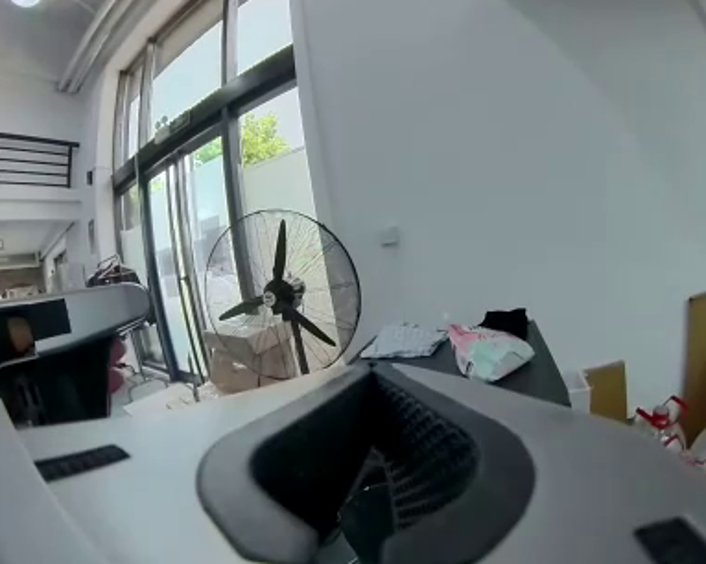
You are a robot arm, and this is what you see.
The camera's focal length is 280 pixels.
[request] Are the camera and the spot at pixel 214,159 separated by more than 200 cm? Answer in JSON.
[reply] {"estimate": true}
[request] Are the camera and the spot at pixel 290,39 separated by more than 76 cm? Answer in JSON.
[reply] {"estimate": true}
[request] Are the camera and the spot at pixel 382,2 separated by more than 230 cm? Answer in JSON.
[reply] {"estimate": false}
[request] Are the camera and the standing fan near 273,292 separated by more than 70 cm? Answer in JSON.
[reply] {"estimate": true}
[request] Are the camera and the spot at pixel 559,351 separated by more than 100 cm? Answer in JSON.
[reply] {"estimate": true}
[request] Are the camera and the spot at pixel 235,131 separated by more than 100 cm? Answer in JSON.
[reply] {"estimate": true}
